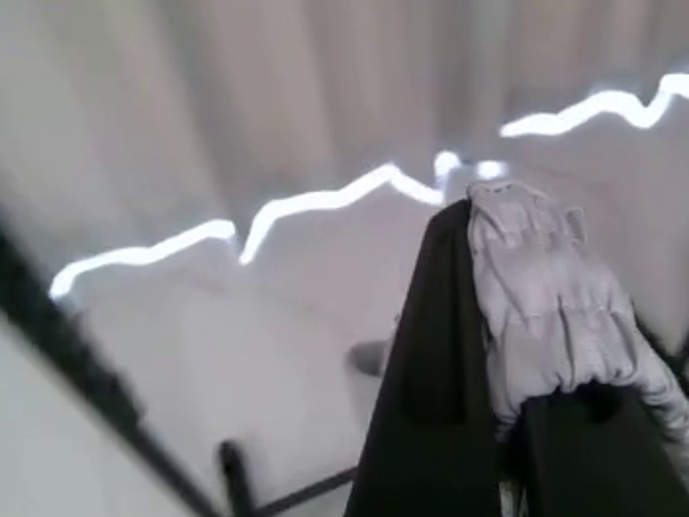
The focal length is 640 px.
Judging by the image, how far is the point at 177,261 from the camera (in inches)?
52.80

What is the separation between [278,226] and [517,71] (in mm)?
608

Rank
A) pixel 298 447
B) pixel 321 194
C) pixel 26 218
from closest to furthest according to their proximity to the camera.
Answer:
pixel 298 447 → pixel 26 218 → pixel 321 194

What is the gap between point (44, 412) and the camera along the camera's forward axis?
3.798 feet

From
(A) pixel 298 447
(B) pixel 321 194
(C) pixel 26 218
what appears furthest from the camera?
(B) pixel 321 194

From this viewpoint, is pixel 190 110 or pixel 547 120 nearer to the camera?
pixel 190 110

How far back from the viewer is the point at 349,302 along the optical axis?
123.1cm

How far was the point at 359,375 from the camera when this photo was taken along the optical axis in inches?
44.41

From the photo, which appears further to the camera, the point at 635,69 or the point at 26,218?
the point at 635,69

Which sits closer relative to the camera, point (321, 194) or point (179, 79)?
point (179, 79)

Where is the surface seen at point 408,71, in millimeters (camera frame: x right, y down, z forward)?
(124, -357, 1205)

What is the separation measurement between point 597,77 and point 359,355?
0.864m

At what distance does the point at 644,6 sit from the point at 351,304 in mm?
899

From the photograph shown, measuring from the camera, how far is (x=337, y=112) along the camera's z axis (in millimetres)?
1264

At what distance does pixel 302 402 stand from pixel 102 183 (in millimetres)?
539

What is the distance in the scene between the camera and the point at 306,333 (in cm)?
119.7

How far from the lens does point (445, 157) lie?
1.393 metres

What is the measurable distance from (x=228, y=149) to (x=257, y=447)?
53.3 centimetres

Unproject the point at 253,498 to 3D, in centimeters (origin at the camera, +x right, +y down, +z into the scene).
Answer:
(-13.5, 36.8, 101.6)

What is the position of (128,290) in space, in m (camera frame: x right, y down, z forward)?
(-0.413, 0.062, 1.307)

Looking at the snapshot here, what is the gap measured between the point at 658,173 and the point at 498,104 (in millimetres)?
401

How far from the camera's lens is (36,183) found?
1193mm

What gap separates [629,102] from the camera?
146.4cm
